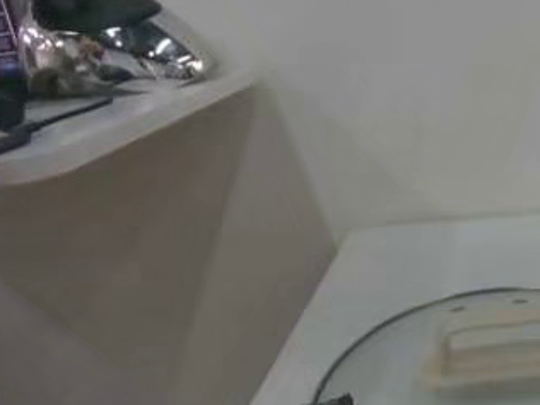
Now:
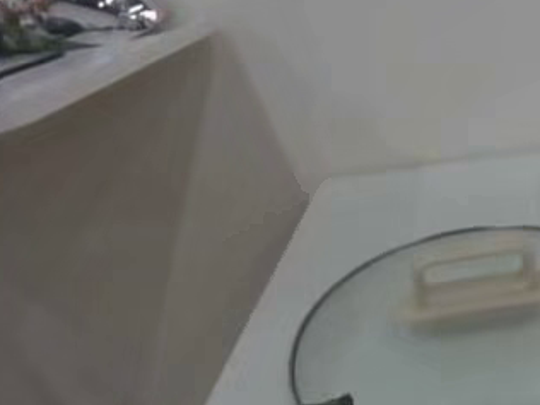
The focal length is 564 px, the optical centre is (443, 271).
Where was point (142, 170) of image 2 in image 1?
[178, 210]
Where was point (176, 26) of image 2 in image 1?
[221, 76]
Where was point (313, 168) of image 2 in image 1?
[344, 216]
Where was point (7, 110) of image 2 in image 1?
[52, 157]
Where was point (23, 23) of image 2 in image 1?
[78, 69]
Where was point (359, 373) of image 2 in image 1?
out of view
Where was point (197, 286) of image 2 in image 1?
[221, 326]
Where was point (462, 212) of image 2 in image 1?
[491, 271]
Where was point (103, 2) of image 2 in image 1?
[153, 52]
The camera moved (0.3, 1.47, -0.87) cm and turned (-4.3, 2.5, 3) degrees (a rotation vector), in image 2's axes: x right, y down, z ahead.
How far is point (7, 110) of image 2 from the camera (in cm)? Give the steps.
In image 1: (52, 157)
Lens distortion: too large to triangulate
Estimated depth ≈ 34.4 cm
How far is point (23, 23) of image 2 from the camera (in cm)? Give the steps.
In image 1: (78, 69)
Lens distortion: too large to triangulate
Estimated depth ≈ 54.1 cm
